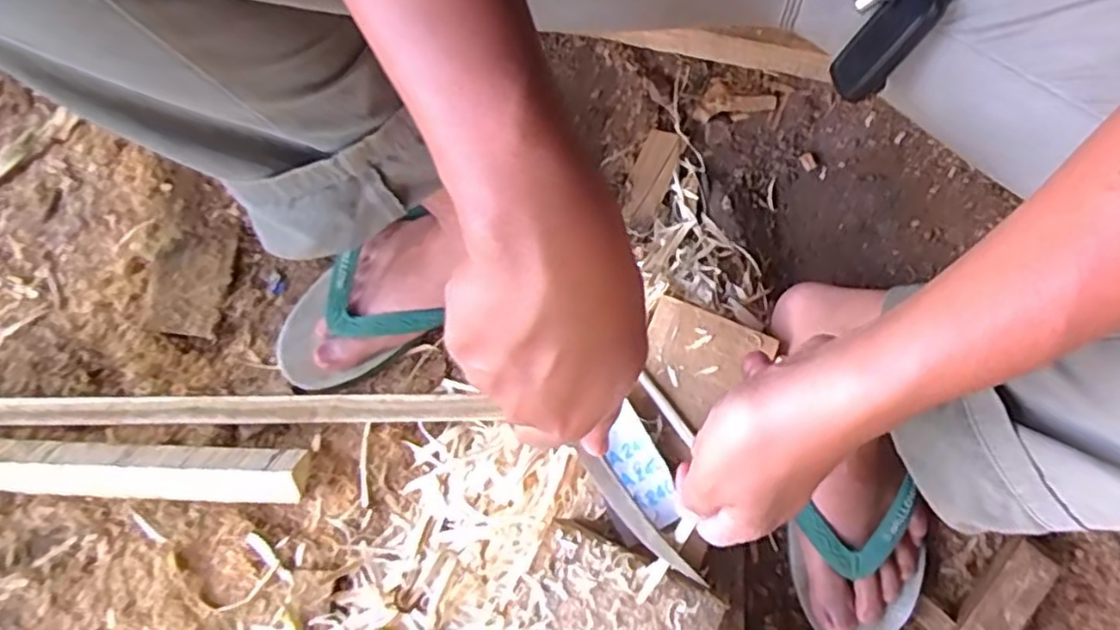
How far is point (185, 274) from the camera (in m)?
0.589
